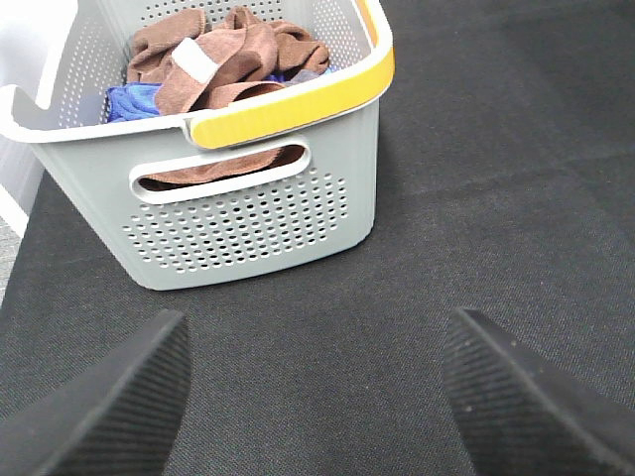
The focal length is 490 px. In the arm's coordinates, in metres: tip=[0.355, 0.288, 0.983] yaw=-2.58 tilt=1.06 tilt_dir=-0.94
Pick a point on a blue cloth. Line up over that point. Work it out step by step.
Blue cloth: at (133, 98)
Going straight down, the gripper lands: below the picture
Error right in the picture ≈ -0.201 m
Error up in the picture ≈ 0.355 m
Picture right, in the arm's axes = (cos(yaw), sin(yaw)) = (cos(-2.58), sin(-2.58)) = (-0.846, -0.533)
Picture up, in the arm's axes = (-sin(yaw), cos(yaw)) = (0.533, -0.846)
Move = error right · picture right + error up · picture up = -0.201 · (-0.846, -0.533) + 0.355 · (0.533, -0.846) = (0.359, -0.193) m
Goal = tip + move = (0.355, 0.288) + (0.359, -0.193) = (0.714, 0.095) m
Length of the move = √(0.359² + (-0.193)²) = 0.408 m
Already lined up (within 0.02 m)? 0.408 ≥ 0.02, so no
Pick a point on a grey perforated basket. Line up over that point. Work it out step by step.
Grey perforated basket: at (258, 214)
Going straight down, the gripper lands: below the picture
Error right in the picture ≈ -0.061 m
Error up in the picture ≈ 0.190 m
Picture right, in the arm's axes = (cos(yaw), sin(yaw)) = (cos(-2.58), sin(-2.58)) = (-0.846, -0.533)
Picture up, in the arm's axes = (-sin(yaw), cos(yaw)) = (0.533, -0.846)
Move = error right · picture right + error up · picture up = -0.061 · (-0.846, -0.533) + 0.190 · (0.533, -0.846) = (0.153, -0.128) m
Goal = tip + move = (0.355, 0.288) + (0.153, -0.128) = (0.508, 0.160) m
Length of the move = √(0.153² + (-0.128)²) = 0.199 m
Already lined up (within 0.02 m)? 0.199 ≥ 0.02, so no
